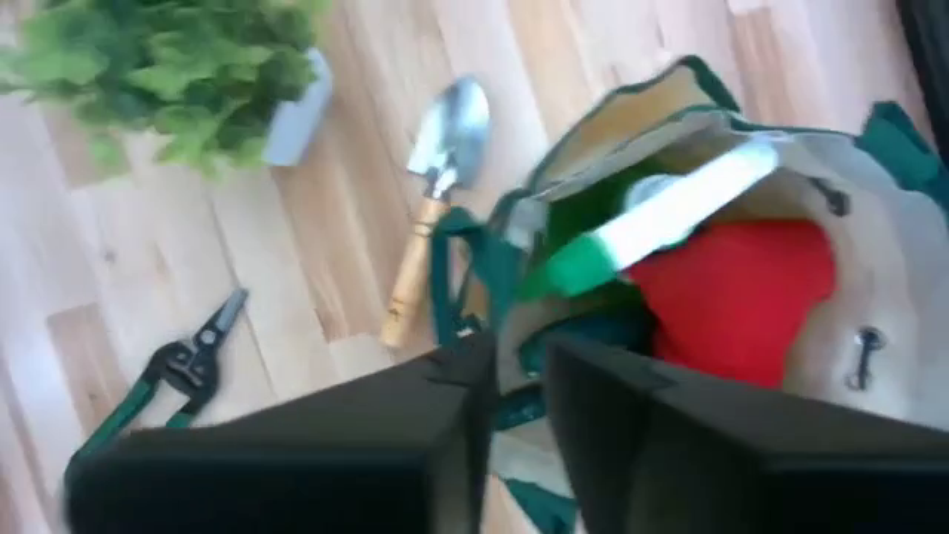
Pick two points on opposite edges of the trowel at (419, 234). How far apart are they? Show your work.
True size ≈ 17.3 cm
Opposite edges: (383, 341), (473, 78)
Apparent size = √((473 - 383)² + (341 - 78)²) = 278 px
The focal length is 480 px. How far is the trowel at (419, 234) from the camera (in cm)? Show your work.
Depth = focal length · true size / apparent size = 480 · 17.3 / 278 = 29.9 cm
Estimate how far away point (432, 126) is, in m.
0.306
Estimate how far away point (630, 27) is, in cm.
30.1
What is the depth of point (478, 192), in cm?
30.8
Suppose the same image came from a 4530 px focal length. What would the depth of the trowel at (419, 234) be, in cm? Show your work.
Depth = focal length · true size / apparent size = 4530 · 17.3 / 278 = 281.9 cm
